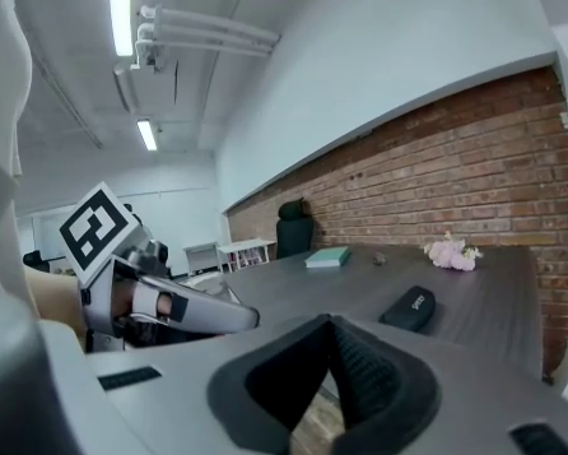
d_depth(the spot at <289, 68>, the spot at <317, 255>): 392 mm.
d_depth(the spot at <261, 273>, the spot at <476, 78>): 597 mm.
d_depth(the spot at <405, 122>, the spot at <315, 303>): 233 mm.
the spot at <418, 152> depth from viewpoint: 714 mm.
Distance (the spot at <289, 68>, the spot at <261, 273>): 1606 mm.
